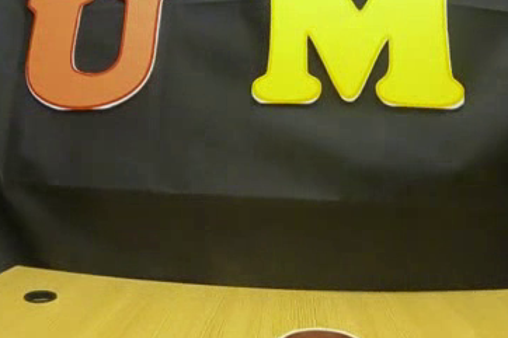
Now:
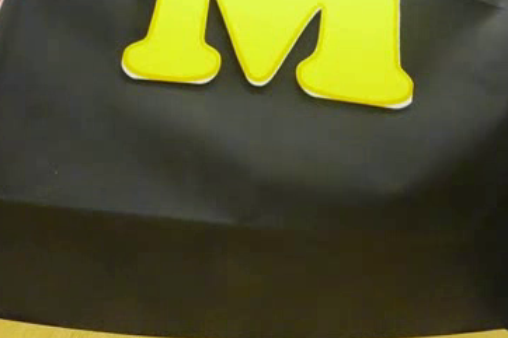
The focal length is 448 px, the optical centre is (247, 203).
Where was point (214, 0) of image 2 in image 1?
[310, 41]
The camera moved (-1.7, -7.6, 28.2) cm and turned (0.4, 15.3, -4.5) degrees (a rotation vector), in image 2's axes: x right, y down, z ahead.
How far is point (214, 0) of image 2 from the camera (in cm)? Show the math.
In image 1: (310, 41)
Lens distortion: too large to triangulate
Depth: about 42.4 cm
